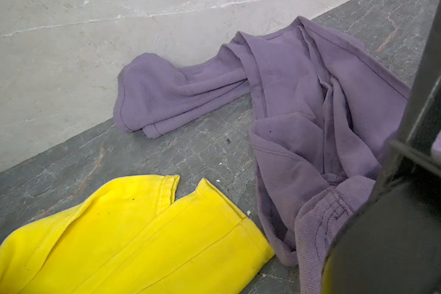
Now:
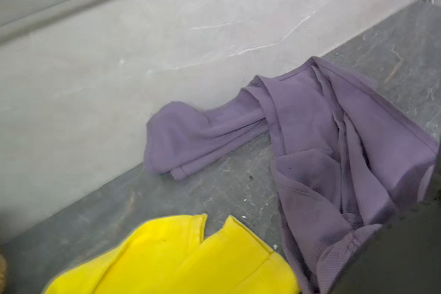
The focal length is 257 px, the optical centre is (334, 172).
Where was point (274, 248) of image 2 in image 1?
[247, 214]
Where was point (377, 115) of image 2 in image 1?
[365, 84]
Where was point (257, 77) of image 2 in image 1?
[239, 34]
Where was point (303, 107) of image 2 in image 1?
[288, 71]
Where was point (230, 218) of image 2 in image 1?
[204, 181]
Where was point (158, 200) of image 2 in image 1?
[128, 158]
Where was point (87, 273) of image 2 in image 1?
[48, 228]
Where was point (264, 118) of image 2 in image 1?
[245, 79]
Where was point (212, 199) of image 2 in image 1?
[186, 160]
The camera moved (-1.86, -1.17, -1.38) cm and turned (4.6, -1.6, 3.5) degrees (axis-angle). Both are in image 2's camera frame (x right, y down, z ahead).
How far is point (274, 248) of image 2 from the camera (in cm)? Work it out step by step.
Match in image 1: (247, 214)
Lens distortion: small, but non-square pixels can throw off triangulation
Depth ≈ 34.1 cm
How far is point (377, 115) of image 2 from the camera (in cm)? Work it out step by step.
Match in image 1: (365, 84)
Lens distortion: small, but non-square pixels can throw off triangulation
Depth ≈ 42.4 cm
